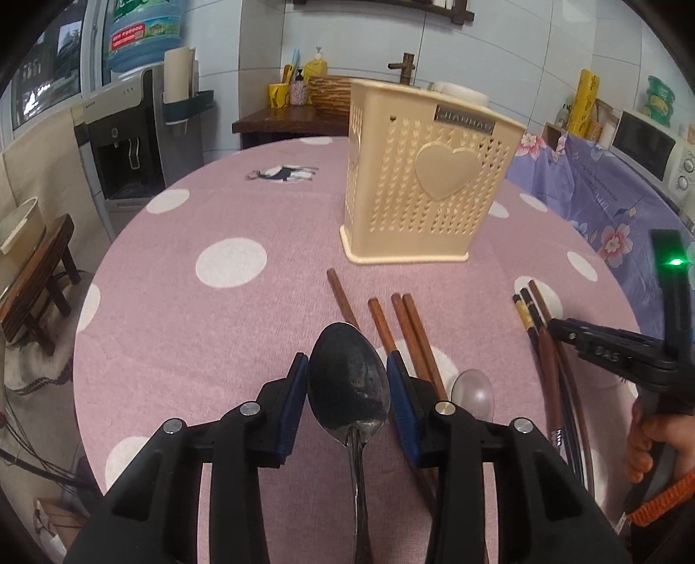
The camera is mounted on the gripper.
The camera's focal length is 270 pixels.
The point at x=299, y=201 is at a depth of 31.2 cm.
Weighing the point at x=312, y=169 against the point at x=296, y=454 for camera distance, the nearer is the point at x=296, y=454.
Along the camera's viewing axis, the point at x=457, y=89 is 52.3 cm out.
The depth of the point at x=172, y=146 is 59.6 cm.
